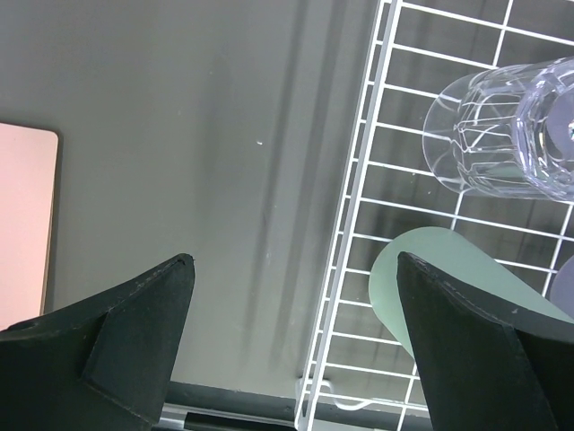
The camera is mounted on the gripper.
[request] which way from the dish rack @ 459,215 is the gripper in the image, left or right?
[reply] left
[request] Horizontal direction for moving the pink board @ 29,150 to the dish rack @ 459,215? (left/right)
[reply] right
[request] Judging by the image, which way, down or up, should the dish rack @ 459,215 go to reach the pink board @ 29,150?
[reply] up
